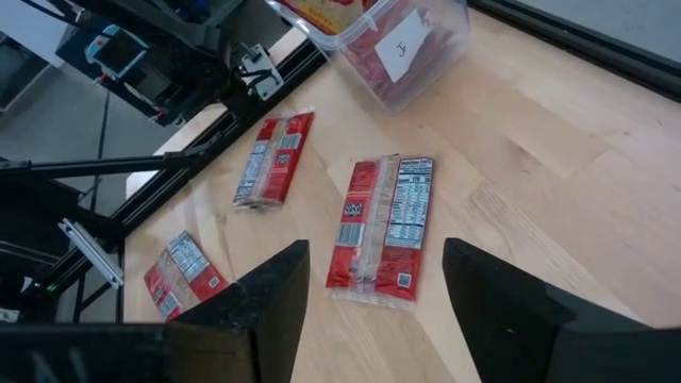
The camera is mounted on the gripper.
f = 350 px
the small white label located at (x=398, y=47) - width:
63 millimeters.
